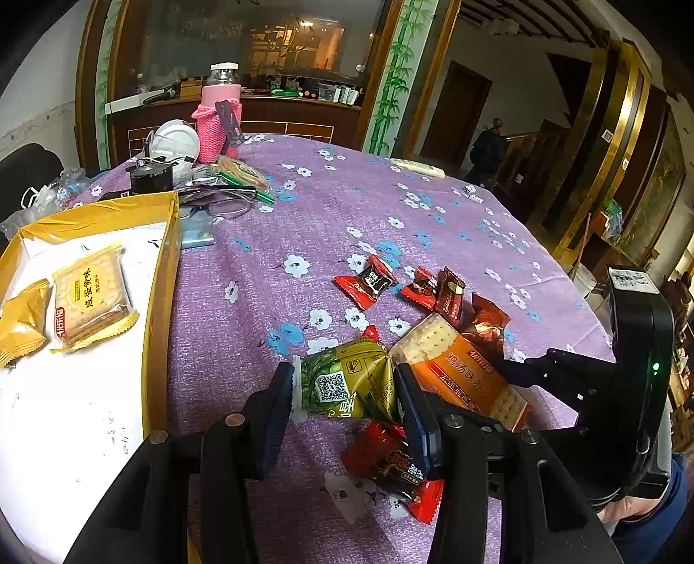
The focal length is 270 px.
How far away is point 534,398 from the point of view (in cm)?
18.7

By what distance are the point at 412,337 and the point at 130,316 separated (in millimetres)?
205

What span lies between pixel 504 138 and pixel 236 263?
3.302 m

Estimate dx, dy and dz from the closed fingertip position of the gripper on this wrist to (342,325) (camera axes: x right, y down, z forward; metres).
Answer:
(0.000, -0.015, 0.070)

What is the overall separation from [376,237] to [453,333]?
6.14 inches

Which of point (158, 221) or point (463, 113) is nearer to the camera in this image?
point (158, 221)

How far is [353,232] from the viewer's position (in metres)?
0.302

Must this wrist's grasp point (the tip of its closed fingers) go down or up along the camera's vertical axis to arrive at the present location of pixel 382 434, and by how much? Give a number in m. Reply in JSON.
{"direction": "down", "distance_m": 0.043}

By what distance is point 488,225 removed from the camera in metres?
0.442

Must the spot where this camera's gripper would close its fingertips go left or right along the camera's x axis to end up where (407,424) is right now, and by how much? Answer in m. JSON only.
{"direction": "right", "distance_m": 0.025}

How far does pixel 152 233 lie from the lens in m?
0.211

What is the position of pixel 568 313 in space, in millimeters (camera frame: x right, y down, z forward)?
(355, 22, 306)

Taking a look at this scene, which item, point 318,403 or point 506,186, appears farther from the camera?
point 506,186

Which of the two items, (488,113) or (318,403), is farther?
(488,113)

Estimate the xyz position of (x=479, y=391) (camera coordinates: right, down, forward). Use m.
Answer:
(0.097, 0.065, 0.162)

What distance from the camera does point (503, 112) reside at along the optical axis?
10.554ft

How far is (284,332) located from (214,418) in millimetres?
77

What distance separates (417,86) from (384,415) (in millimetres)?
1388

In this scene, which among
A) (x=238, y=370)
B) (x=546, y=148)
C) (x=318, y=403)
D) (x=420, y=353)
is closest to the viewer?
(x=318, y=403)

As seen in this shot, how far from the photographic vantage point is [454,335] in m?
0.195

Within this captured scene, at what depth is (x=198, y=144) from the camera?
0.325 m

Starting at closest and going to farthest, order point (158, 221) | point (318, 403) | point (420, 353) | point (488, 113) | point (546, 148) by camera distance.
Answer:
point (318, 403) → point (420, 353) → point (158, 221) → point (546, 148) → point (488, 113)

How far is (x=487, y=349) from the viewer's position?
19.6 cm

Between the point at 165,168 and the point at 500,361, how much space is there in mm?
392

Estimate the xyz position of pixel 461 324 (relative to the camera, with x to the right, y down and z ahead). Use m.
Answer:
(0.107, 0.023, 0.222)

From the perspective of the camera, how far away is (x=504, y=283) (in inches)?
12.34

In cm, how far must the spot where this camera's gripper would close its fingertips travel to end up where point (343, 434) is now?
4.4
